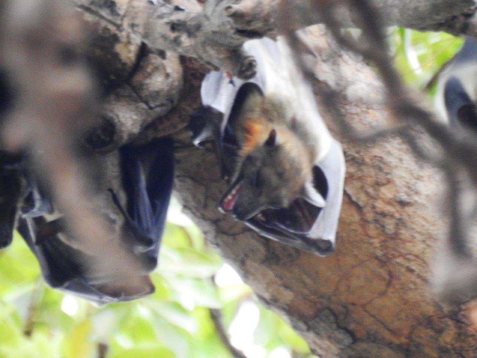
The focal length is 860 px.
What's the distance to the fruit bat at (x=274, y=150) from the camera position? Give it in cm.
65.0
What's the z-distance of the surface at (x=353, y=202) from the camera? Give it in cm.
63.9
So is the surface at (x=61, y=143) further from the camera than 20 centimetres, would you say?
Yes.
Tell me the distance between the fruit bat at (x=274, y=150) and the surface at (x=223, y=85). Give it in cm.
6.7
